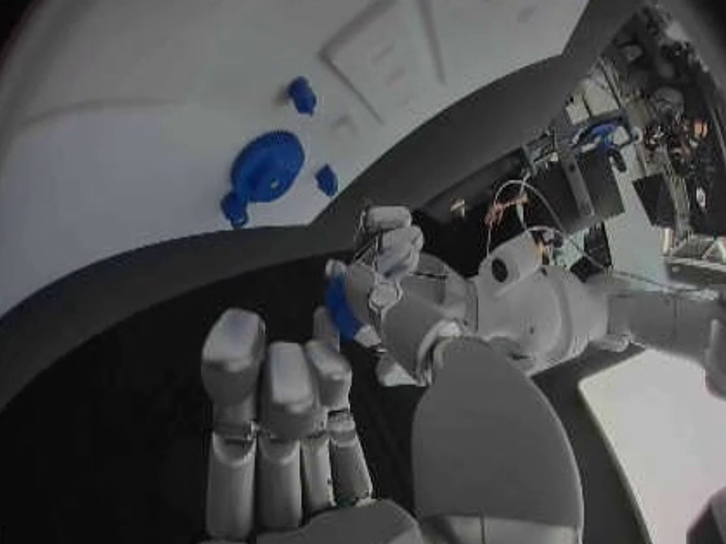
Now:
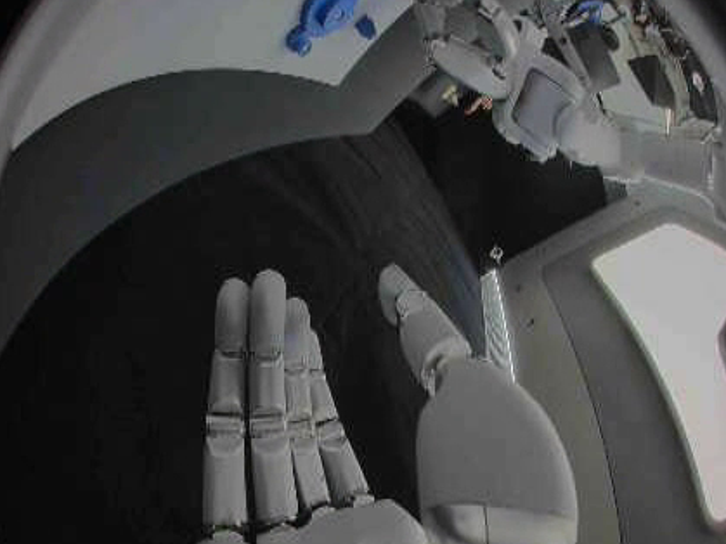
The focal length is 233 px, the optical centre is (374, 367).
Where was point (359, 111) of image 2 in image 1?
[346, 233]
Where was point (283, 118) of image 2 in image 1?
[247, 253]
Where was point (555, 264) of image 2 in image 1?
[543, 382]
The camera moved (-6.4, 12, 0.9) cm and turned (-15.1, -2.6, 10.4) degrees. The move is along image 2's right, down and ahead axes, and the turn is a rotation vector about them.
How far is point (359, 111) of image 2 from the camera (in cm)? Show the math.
Match in image 1: (346, 233)
Lens distortion: too large to triangulate
Depth by eye: about 41.7 cm
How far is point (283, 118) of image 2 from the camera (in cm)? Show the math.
Match in image 1: (247, 253)
Lens distortion: too large to triangulate
Depth by eye: about 24.9 cm
